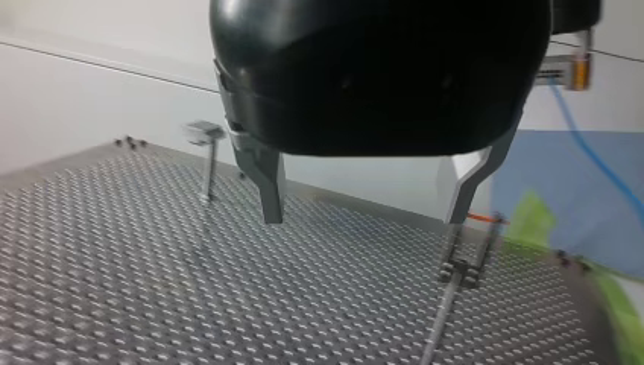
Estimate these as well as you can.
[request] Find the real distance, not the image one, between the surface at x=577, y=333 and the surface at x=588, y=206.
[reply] 20.3 in
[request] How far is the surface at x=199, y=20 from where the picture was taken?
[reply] 55.2 in
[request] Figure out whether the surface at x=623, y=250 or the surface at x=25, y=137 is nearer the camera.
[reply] the surface at x=623, y=250
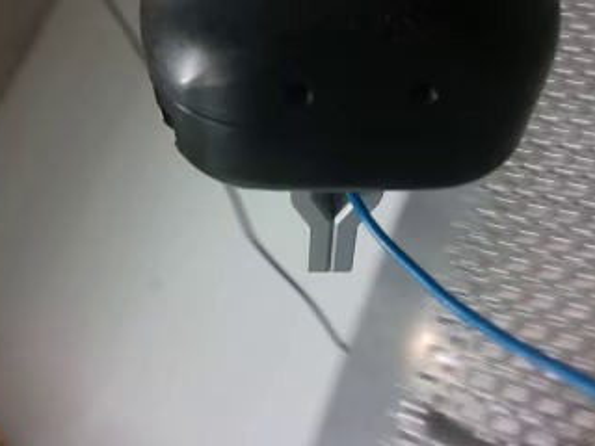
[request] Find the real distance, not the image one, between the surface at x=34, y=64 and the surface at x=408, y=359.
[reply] 89.2 in
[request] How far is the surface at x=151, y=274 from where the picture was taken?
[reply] 58.4 in
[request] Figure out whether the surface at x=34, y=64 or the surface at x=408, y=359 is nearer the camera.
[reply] the surface at x=408, y=359
